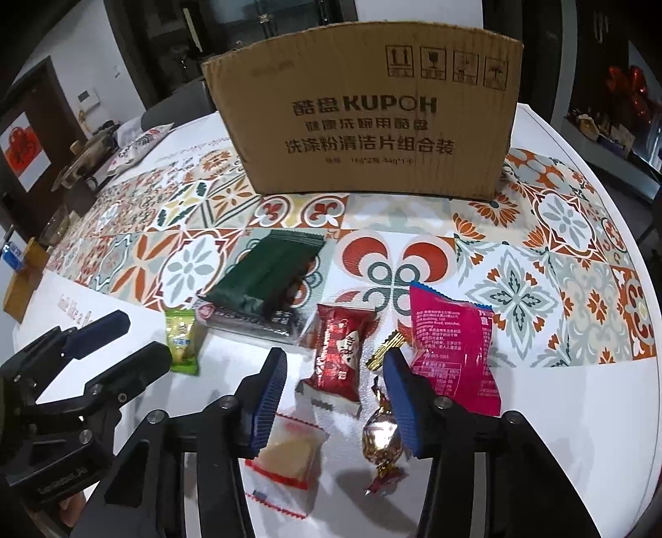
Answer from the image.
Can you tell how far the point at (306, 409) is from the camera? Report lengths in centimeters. 13.5cm
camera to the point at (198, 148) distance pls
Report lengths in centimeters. 39.6cm
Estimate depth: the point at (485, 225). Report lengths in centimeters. 18.3cm
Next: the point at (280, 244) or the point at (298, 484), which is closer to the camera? the point at (298, 484)
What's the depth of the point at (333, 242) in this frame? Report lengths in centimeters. 19.7cm
